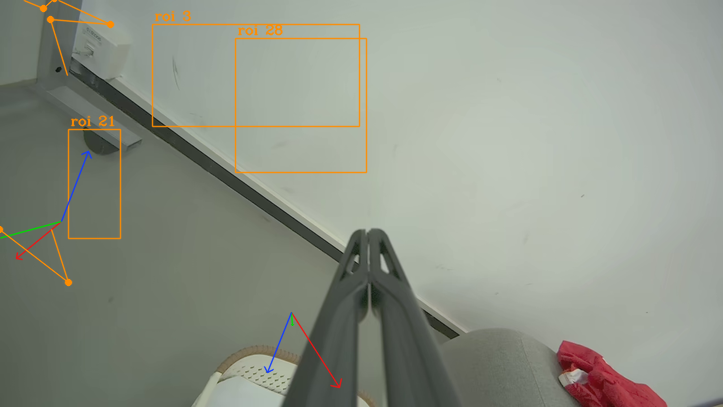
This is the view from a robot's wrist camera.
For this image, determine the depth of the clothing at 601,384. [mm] Measured from the camera, the clothing at 601,384 is 474 mm away.
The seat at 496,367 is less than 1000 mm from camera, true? yes
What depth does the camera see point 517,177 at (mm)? Measured from the camera, point 517,177 is 636 mm away.
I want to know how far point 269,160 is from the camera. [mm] The z-distance from the camera to point 269,160 is 672 mm.
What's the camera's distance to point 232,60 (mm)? Point 232,60 lies at roughly 555 mm from the camera.
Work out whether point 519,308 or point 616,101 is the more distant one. Of the two, point 519,308 and point 616,101, the farther is point 519,308.
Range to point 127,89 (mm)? The z-distance from the camera to point 127,89 is 591 mm.
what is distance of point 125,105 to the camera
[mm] The camera's distance to point 125,105 comes out to 609 mm.
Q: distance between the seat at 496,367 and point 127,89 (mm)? The seat at 496,367 and point 127,89 are 1003 mm apart.
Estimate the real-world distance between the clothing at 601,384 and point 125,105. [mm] The 3D distance between the clothing at 601,384 and point 125,105 comes to 1142 mm.
